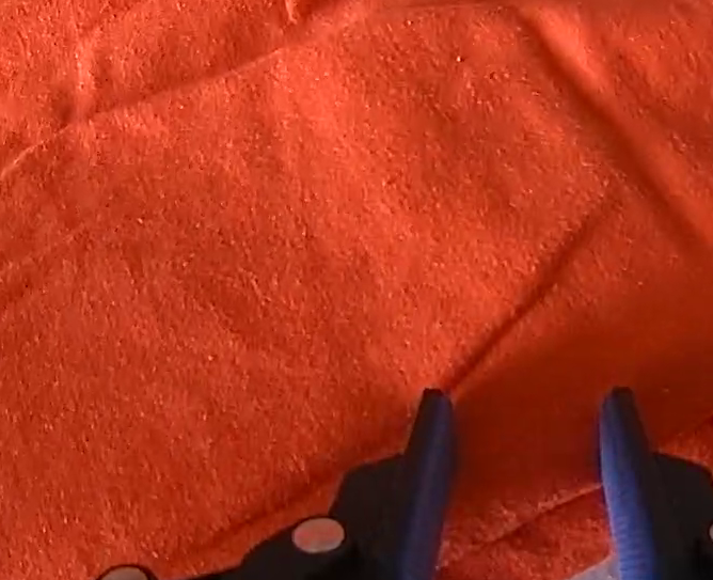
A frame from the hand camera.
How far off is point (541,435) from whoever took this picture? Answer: It's 4.9 inches away.
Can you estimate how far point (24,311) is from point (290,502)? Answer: 3.0 inches or so.
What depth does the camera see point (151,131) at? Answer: 6.2 inches, roughly.
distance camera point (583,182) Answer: 5.5 inches.
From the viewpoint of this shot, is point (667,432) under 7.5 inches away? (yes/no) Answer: yes
